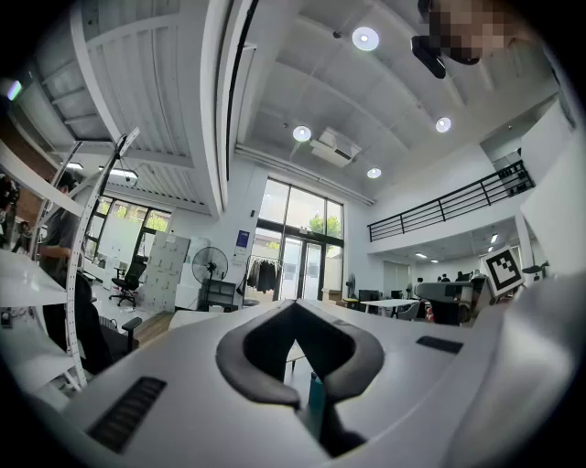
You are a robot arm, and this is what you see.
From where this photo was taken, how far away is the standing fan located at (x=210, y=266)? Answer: The z-distance from the camera to the standing fan located at (x=210, y=266) is 8.3 ft.
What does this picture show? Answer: It is a fisheye view from a gripper of a bright, high-ceilinged workspace with desks, chairs, tall windows and an upper level.
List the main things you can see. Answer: Gripper jaws, a standing fan, office chairs, desks, hanging clothes, tall windows, ceiling lights, a railing and a square black-and-white marker.
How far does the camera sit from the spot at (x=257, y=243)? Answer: The distance from the camera to the spot at (x=257, y=243) is 13.5 ft.
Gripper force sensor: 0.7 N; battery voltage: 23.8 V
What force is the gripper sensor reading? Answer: 0.7 N.
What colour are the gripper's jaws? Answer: Black or dark grey.
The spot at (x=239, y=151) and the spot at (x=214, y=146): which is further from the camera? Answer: Out of the spot at (x=239, y=151) and the spot at (x=214, y=146), the one further from the camera is the spot at (x=239, y=151).
